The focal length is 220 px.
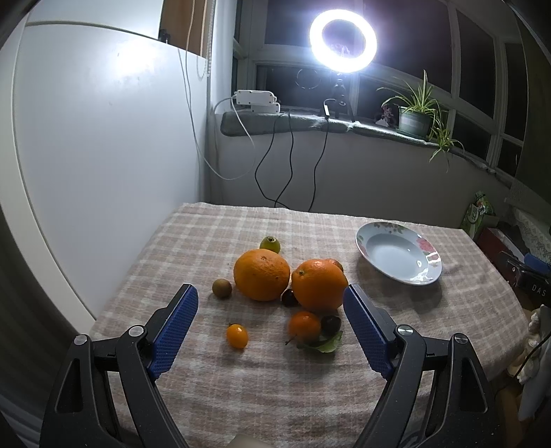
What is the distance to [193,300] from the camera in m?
0.103

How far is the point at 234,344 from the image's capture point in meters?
0.206

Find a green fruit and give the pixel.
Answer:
[270, 244]

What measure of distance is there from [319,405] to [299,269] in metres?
0.161

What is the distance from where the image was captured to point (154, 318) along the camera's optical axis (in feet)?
0.246

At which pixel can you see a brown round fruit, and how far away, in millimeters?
(222, 288), 271 millimeters

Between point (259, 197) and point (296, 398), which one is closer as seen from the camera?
point (296, 398)

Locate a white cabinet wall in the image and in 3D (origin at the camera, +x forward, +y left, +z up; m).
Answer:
(99, 153), at (0.223, 0.253, 0.104)

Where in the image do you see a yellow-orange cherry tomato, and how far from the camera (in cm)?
(237,336), 20.9 cm

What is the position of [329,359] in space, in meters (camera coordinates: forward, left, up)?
(0.205, -0.062, -0.153)

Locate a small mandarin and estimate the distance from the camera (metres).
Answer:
(304, 326), 0.214 metres

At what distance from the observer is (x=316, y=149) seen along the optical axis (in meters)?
0.675

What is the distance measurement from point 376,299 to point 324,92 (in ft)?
4.630

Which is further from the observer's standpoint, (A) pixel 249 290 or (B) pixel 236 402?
(A) pixel 249 290

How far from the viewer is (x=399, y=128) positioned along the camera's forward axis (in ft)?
2.388

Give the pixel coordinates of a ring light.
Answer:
(342, 40)

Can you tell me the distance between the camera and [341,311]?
0.265m

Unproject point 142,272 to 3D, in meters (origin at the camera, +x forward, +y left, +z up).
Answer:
(0.294, 0.213, -0.077)

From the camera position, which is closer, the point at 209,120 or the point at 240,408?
the point at 240,408

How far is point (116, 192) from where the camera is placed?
278mm

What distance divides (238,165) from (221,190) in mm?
114

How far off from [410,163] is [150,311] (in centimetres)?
88.1

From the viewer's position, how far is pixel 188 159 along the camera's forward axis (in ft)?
1.805
